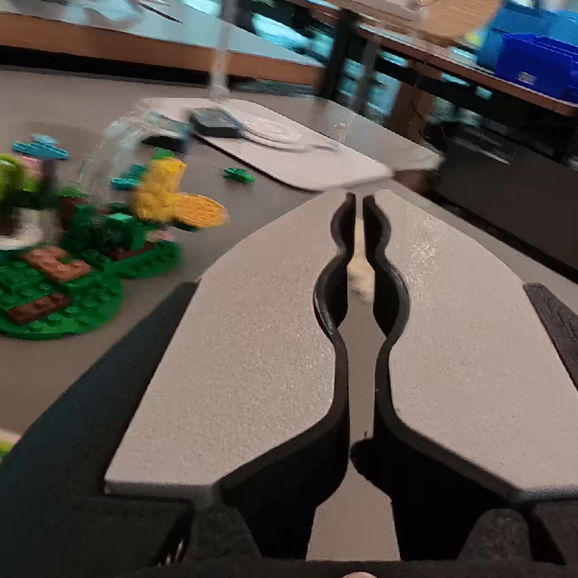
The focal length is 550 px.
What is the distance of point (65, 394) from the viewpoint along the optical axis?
0.08m

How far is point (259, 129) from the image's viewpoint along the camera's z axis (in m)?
0.54

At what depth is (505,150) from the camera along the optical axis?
0.58m

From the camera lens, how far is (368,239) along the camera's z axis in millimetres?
119

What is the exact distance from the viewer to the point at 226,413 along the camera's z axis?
0.252 ft

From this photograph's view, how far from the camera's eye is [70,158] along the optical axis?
39.9cm

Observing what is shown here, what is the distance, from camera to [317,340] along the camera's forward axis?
8.6cm
